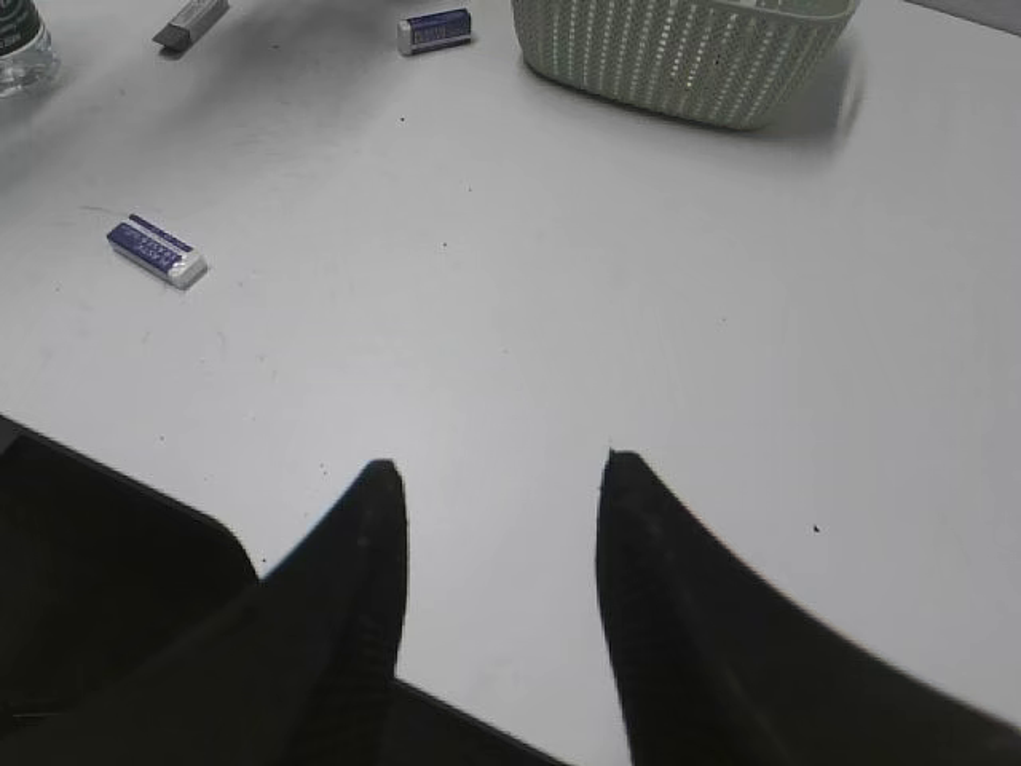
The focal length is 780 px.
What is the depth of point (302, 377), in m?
0.385
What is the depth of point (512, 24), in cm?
54.9
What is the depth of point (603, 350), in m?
0.404
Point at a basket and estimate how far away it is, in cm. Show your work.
Pixel: (721, 63)
Edge pixels: (528, 64), (816, 64)
Size in pixels = 816 - 528 = 288 px
Physical size: about 17.5 cm
Distance from the camera = focal length * physical size / size in pixels = 780 * 17.5 / 288 = 47.4 cm
